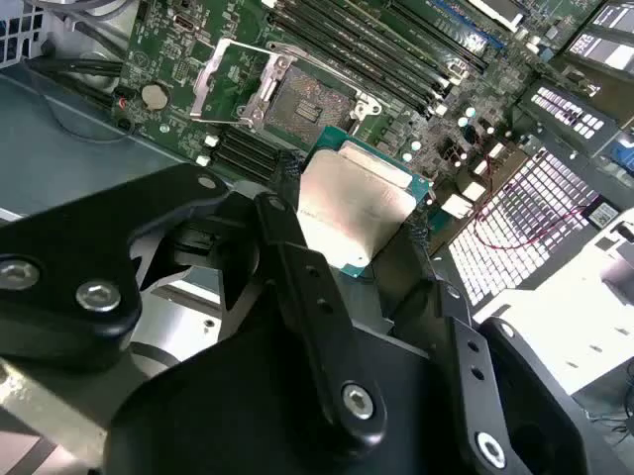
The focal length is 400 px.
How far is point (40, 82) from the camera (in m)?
0.314
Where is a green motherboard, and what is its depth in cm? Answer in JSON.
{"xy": [256, 73], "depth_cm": 30.6}
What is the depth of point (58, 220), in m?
0.072
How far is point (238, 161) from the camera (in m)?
0.347
